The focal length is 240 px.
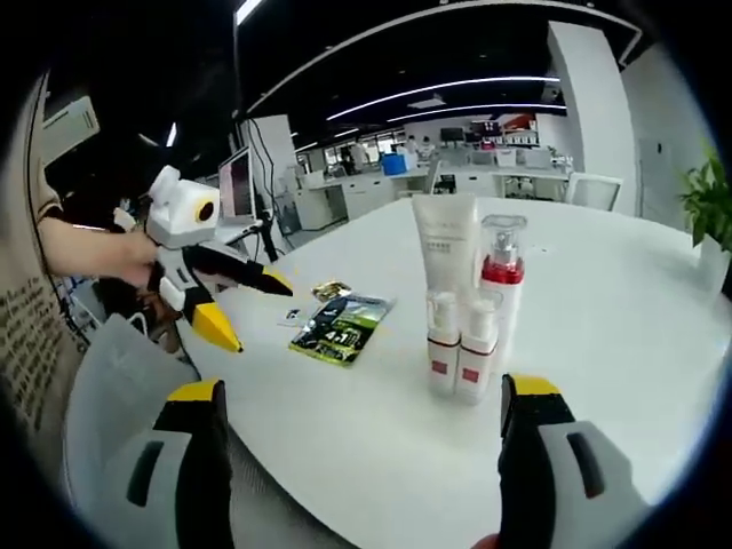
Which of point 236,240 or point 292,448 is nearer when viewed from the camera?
point 292,448

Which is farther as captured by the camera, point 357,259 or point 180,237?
point 357,259

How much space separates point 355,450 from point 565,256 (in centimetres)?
54.4

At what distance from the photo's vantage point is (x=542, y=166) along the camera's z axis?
204.9 centimetres

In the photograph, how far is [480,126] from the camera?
3.761 meters

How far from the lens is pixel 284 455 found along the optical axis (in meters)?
0.183

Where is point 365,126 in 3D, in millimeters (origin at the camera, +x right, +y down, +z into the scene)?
(56, -3495, 4935)

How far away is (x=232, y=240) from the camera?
61.6cm

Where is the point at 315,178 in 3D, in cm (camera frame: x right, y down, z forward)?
(-77.1, -153.1, 361.6)

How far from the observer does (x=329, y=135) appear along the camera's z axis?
4932 mm

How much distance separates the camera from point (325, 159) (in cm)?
509.4

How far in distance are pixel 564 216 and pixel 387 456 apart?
89.9 cm

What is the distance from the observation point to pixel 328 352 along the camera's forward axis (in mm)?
318

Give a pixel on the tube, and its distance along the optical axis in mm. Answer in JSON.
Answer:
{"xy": [446, 253], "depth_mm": 204}

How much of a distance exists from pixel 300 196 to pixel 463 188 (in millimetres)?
2565

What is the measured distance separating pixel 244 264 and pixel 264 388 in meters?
0.164

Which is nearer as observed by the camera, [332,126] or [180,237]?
[180,237]

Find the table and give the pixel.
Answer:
(641, 333)

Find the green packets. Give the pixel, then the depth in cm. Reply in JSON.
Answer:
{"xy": [341, 327], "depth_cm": 36.3}

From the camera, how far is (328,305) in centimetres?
42.8
